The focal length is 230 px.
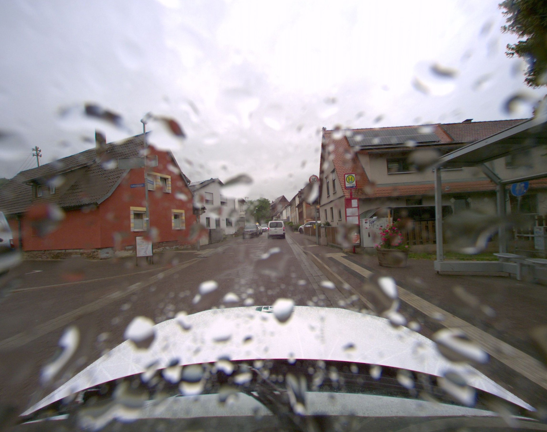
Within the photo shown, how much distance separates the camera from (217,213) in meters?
30.1

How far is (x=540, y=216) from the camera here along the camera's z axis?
8921 millimetres

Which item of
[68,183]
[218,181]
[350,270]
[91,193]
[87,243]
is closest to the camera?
[350,270]

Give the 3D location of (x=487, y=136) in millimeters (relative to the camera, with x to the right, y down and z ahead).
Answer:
(3522, -1282, 3839)

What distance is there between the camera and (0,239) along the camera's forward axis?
8.58 m

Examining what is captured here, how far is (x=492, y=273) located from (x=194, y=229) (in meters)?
16.8

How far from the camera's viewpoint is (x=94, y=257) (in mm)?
11727

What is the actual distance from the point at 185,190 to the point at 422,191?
15.5m

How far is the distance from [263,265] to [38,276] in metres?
8.35

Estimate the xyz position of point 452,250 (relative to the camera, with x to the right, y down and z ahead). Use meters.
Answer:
(6.96, 1.33, 9.02)

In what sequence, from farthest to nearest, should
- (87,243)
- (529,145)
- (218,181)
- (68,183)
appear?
(218,181)
(68,183)
(87,243)
(529,145)

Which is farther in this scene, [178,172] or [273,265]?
[178,172]

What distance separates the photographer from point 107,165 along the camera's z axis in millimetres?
14388

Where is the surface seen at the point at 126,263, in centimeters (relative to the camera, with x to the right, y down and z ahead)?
(-680, 215, 1062)

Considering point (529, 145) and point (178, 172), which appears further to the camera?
point (178, 172)

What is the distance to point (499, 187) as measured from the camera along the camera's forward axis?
5.18 metres

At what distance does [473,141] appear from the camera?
408 cm

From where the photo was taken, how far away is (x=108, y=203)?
11.9 meters

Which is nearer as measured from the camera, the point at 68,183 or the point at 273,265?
the point at 273,265

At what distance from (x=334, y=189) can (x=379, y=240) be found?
1080 cm

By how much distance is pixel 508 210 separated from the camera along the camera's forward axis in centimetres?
510

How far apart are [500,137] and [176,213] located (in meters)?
16.5

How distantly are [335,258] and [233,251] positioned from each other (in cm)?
679
